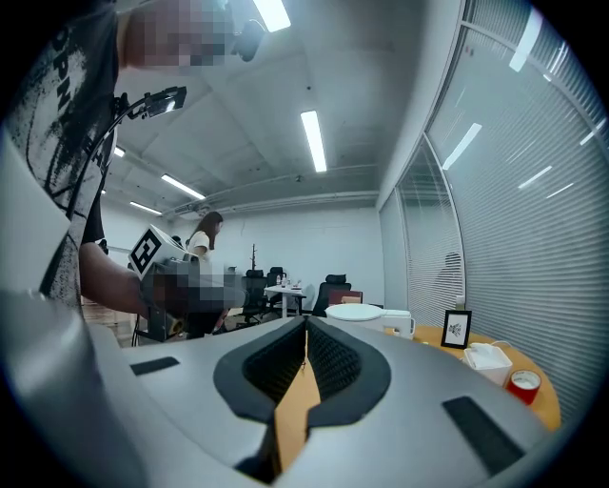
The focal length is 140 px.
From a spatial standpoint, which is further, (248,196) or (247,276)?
(248,196)

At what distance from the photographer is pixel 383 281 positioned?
2918 mm

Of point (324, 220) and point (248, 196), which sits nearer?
point (324, 220)

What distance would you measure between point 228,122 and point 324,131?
73.80 inches

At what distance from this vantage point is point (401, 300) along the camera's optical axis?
1946 mm

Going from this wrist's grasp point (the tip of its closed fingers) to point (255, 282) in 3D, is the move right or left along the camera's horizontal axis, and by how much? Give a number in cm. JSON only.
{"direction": "left", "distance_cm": 94.8}

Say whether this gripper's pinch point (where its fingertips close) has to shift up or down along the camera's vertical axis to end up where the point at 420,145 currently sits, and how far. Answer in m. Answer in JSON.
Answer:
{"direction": "up", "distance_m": 1.151}

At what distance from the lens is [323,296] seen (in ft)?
6.788

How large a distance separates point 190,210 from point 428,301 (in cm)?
608.2

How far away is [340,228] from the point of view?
346.0cm

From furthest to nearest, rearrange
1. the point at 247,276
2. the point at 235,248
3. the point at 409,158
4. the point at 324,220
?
the point at 235,248
the point at 324,220
the point at 247,276
the point at 409,158

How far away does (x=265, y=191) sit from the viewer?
4.026 meters

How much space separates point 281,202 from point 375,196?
225.6 centimetres

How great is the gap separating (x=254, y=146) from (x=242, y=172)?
1114 mm

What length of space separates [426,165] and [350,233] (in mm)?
2321

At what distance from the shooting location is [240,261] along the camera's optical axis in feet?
13.005

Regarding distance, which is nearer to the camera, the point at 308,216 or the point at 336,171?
the point at 336,171

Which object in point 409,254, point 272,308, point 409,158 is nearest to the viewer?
point 409,158

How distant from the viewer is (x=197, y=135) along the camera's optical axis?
2.150 m

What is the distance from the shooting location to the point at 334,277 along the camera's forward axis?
7.027ft

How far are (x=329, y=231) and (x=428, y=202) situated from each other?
2411 millimetres

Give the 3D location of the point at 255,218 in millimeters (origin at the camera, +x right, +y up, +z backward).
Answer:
(-1527, 810, -4152)

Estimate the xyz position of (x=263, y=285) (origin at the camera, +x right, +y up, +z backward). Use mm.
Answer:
(-801, -740, -2561)

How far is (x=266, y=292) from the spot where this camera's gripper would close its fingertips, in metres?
2.419

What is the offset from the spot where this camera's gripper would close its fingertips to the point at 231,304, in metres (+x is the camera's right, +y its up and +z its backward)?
(-0.088, -0.022, -0.057)

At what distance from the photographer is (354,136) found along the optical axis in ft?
7.930

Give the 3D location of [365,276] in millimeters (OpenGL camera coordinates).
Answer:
(1343, -703, -3066)
